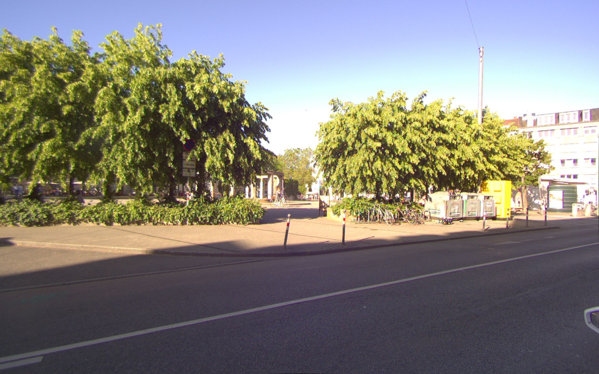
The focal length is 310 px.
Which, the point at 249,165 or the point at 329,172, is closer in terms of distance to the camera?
the point at 249,165

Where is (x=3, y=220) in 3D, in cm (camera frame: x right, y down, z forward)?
(-1149, 116, 1185)

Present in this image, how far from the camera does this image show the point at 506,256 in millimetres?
7481

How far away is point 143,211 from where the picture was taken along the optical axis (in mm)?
12985

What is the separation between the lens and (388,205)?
16.8 m

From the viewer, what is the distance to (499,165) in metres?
20.7

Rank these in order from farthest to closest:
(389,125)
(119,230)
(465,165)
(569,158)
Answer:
1. (569,158)
2. (465,165)
3. (389,125)
4. (119,230)

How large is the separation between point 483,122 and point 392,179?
31.4 feet

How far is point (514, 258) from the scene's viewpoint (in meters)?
7.20

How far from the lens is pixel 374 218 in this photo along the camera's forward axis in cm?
1624

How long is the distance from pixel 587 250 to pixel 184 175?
601 inches

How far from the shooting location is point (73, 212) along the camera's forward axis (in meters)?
12.3

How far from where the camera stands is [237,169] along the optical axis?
14234 millimetres

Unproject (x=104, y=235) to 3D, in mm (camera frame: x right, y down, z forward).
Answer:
(-6381, 1433, 9905)

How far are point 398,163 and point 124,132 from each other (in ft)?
41.6

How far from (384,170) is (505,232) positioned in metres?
5.72

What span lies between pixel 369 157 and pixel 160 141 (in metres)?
9.60

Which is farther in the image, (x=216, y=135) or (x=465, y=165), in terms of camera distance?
(x=465, y=165)

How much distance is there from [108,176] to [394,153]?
13.7m

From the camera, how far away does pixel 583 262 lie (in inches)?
268

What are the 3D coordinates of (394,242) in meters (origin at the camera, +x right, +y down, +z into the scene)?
(3.03, 1.70, 10.07)

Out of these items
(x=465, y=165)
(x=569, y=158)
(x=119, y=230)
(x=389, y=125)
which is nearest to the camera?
(x=119, y=230)
